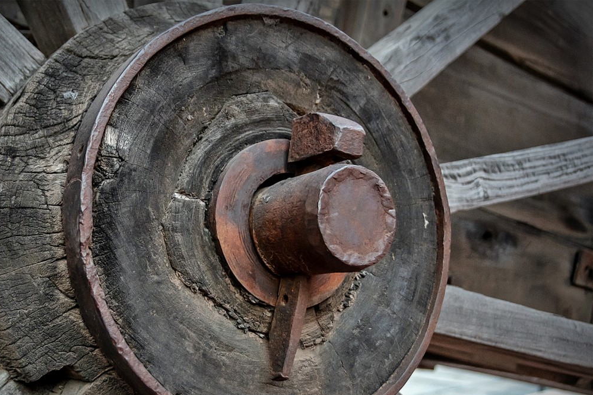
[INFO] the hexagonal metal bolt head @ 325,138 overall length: 44 millimetres.
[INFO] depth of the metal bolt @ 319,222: 573 millimetres.
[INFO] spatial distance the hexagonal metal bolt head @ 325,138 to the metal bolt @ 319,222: 66 millimetres.
